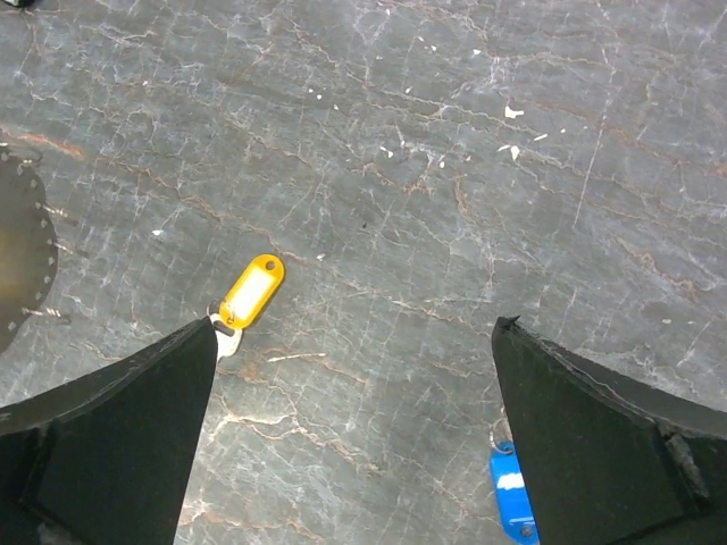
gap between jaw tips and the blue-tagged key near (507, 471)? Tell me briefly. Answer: 149 millimetres away.
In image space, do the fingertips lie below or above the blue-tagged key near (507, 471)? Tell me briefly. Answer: The fingertips appear above the blue-tagged key near (507, 471) in the photo.
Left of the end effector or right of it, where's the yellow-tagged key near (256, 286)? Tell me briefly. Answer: Confirmed: left.
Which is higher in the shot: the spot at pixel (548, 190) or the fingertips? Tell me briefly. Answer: In the shot, the spot at pixel (548, 190) appears higher than the fingertips.
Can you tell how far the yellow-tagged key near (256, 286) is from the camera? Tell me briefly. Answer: 284 millimetres or so.
